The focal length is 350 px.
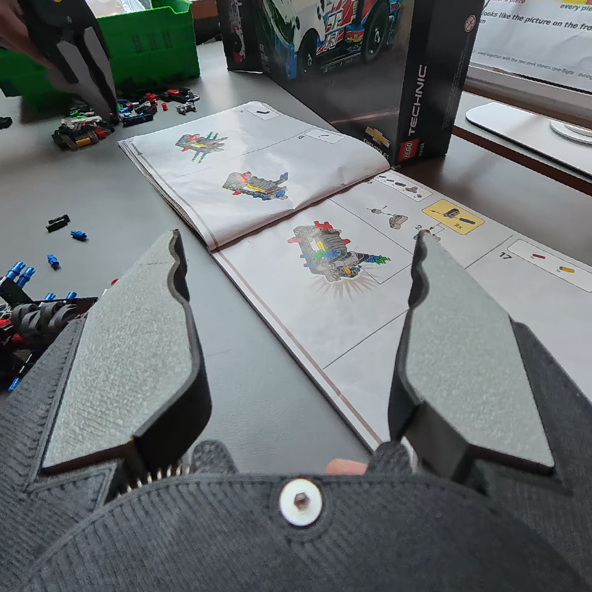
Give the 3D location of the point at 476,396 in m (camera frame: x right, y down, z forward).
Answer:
(0.036, 0.019, 0.071)

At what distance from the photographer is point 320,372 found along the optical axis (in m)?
0.196

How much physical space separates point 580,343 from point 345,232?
0.159 m

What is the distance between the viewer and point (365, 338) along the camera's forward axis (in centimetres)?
20.8

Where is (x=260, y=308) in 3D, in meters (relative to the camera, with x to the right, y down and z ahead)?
(-0.023, 0.006, 0.228)

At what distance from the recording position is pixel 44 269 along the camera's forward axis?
274 mm

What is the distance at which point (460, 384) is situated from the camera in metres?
0.073

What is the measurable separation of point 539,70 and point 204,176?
308mm

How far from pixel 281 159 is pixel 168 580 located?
0.352 meters

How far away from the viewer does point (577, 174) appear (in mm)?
309

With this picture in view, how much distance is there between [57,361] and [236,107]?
0.479m

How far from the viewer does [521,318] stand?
0.688 feet

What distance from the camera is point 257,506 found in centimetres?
5.3

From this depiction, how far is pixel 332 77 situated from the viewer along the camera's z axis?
0.370m

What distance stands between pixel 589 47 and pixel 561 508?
0.344 meters

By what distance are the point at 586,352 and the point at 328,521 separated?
0.208m

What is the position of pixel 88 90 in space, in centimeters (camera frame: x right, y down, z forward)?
(-25.1, -25.1, 40.3)

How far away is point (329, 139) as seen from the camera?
362 millimetres
